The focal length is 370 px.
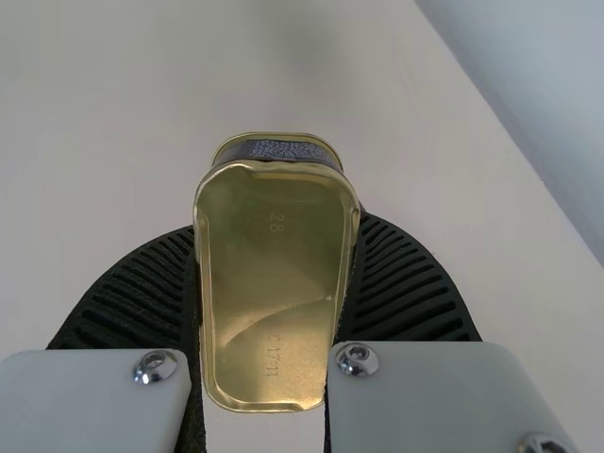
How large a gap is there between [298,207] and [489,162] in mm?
344

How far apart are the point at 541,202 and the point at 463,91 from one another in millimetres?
143

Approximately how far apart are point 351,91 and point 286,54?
7.0 cm

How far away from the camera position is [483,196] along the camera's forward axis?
36.5cm

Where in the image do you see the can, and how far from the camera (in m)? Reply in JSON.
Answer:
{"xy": [278, 283], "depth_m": 0.107}

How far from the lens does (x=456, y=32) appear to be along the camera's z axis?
0.422 meters

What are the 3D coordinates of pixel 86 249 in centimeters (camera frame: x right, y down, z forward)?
(-15.3, 1.7, 26.0)

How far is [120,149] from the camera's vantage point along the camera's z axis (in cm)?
28.4

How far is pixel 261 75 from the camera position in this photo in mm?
334

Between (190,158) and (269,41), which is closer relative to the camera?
(190,158)

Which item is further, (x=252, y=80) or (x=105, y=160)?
(x=252, y=80)

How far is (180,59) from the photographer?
1.040 feet

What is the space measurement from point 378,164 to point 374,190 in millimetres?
27

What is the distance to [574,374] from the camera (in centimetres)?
33.7

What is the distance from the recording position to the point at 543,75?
37.7 cm

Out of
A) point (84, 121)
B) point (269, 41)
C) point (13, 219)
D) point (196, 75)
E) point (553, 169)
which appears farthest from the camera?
point (553, 169)

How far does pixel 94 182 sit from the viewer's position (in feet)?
0.897

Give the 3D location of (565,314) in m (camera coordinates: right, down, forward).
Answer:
(0.253, 0.085, 0.353)
